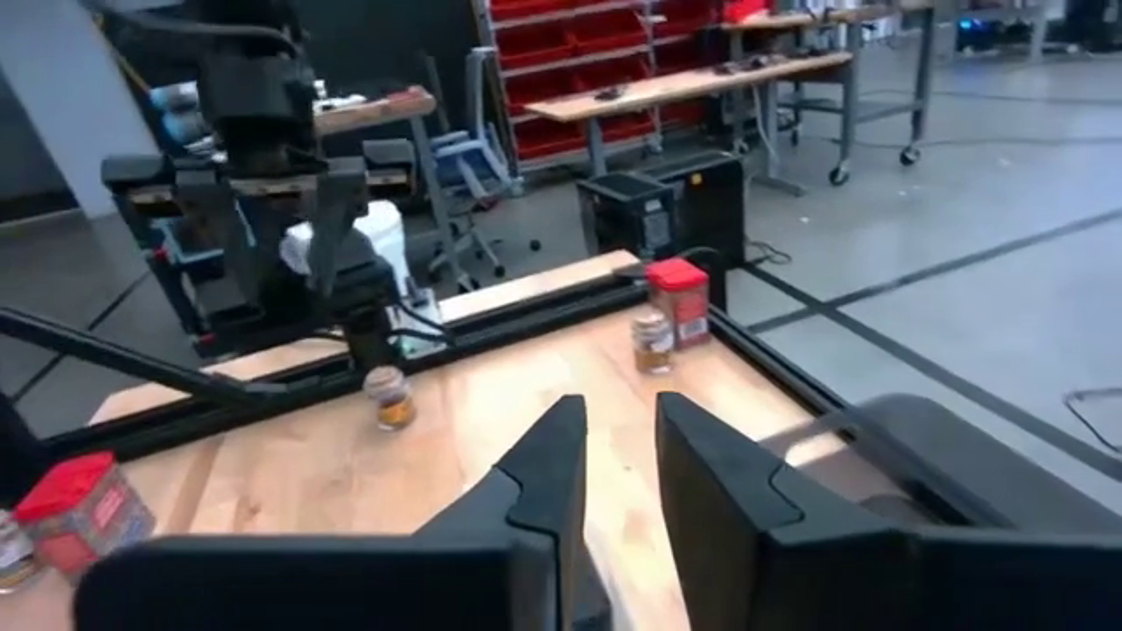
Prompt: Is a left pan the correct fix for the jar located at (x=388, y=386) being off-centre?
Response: yes

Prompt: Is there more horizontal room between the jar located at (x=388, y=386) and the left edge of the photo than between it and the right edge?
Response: no

